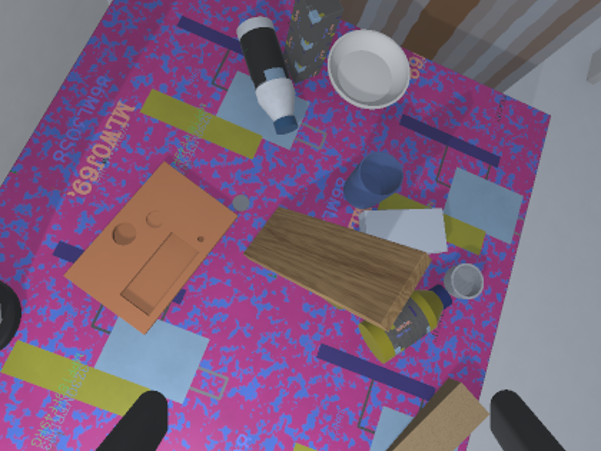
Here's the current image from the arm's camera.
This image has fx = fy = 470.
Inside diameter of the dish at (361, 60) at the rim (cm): 11.1
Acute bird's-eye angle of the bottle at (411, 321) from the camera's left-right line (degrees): 30
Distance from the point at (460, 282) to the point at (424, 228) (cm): 9.1
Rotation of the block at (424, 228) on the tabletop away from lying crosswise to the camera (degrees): 4
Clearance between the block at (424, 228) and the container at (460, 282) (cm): 2.3
